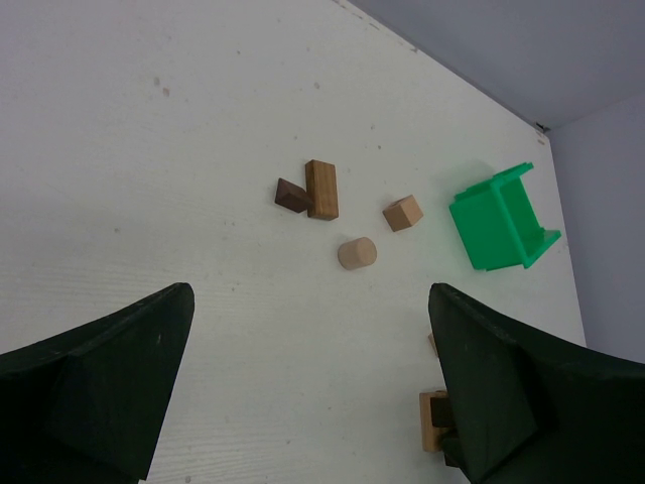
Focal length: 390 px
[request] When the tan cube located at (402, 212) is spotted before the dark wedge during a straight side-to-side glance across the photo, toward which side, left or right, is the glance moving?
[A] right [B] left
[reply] B
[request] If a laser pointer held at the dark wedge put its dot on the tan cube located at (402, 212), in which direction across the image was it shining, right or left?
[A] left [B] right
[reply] B
